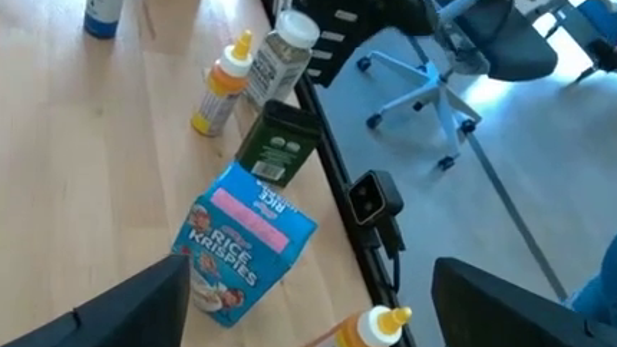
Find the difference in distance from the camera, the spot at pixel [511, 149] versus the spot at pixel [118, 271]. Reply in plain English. The difference in camera distance, the spot at pixel [511, 149] minus the spot at pixel [118, 271], is 221.1 centimeters.
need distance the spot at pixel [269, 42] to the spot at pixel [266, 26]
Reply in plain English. The direct distance between the spot at pixel [269, 42] and the spot at pixel [266, 26] works out to 18.0 centimeters.
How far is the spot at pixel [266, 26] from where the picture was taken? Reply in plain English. The camera depth at the spot at pixel [266, 26] is 64.9 centimeters.
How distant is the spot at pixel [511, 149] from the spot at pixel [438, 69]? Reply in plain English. Straight-line distance, the spot at pixel [438, 69] to the spot at pixel [511, 149]: 61.0 centimeters.
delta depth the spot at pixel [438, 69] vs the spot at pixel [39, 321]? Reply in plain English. The distance from the camera to the spot at pixel [438, 69] exceeds that to the spot at pixel [39, 321] by 207.1 centimeters.
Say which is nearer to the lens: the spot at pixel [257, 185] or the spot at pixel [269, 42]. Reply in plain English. Comparing how far the spot at pixel [257, 185] and the spot at pixel [269, 42] are from the camera, the nearer is the spot at pixel [257, 185].
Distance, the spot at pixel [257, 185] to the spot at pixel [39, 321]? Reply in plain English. The segment joining the spot at pixel [257, 185] and the spot at pixel [39, 321] has a length of 18.0 centimeters.
